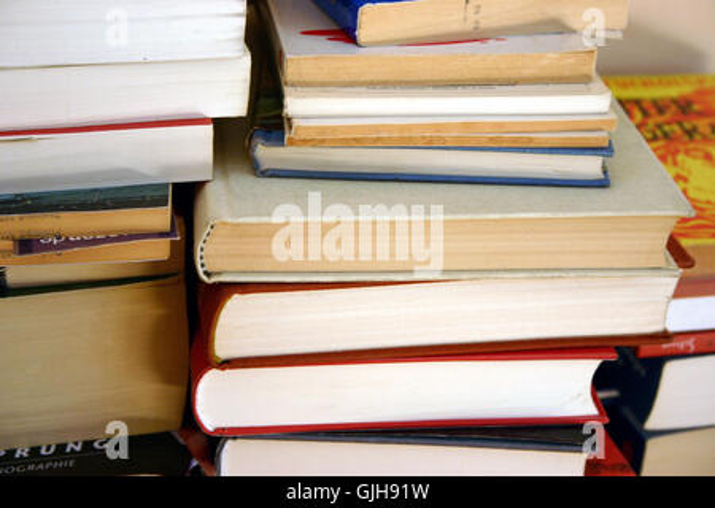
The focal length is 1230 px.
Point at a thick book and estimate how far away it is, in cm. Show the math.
Pixel: (428, 223)
Endpoints: (194, 227), (690, 213)
Apparent span = √((690 - 194)² + (227 - 213)²) = 496 px
Real span ≈ 16.5 cm
Depth = focal length × real span / apparent span = 1230 × 16.5 / 496 = 40.9 cm
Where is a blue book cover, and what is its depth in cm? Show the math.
Pixel: (436, 177)
Endpoints: (251, 157), (607, 173)
Apparent span = √((607 - 251)² + (173 - 157)²) = 356 px
Real span ≈ 12.0 cm
Depth = focal length × real span / apparent span = 1230 × 12.0 / 356 = 41.5 cm
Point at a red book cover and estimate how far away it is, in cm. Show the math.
Pixel: (512, 356)
Endpoints: (194, 400), (595, 391)
Apparent span = √((595 - 194)² + (400 - 391)²) = 401 px
Real span ≈ 13.8 cm
Depth = focal length × real span / apparent span = 1230 × 13.8 / 401 = 42.3 cm
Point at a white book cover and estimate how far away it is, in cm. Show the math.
Pixel: (461, 200)
Endpoints: (194, 210), (676, 186)
Apparent span = √((676 - 194)² + (210 - 186)²) = 483 px
Real span ≈ 16.2 cm
Depth = focal length × real span / apparent span = 1230 × 16.2 / 483 = 41.3 cm
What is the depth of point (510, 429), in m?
0.448
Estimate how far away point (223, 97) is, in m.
0.400
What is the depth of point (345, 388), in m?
0.435
